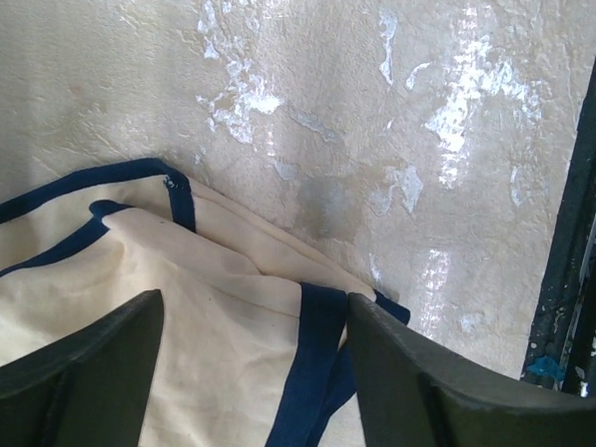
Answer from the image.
The camera is separated from the spot at (x=413, y=407) by 7.8 centimeters.
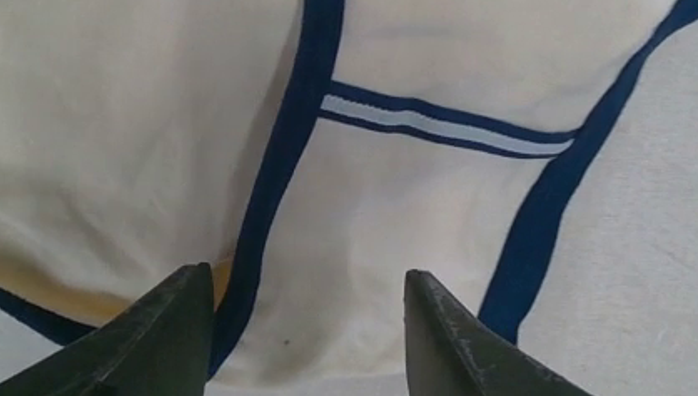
The camera is separated from the spot at (x=196, y=353) by 13.0 centimeters.
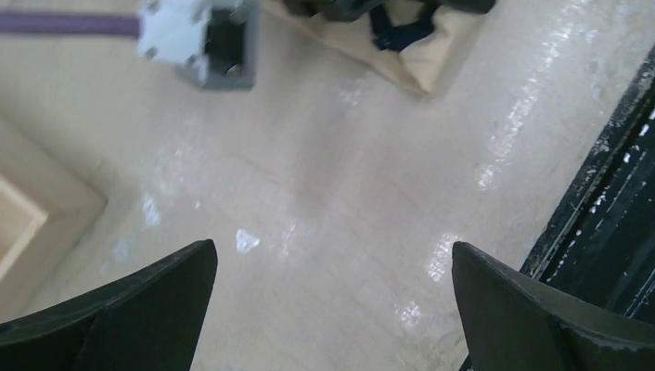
The camera is separated from the spot at (x=629, y=64) by 24.7 centimeters.
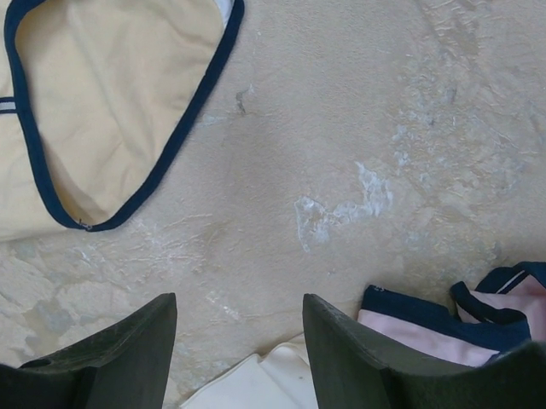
The camera is separated from the spot at (x=85, y=263) by 20.8 centimeters.
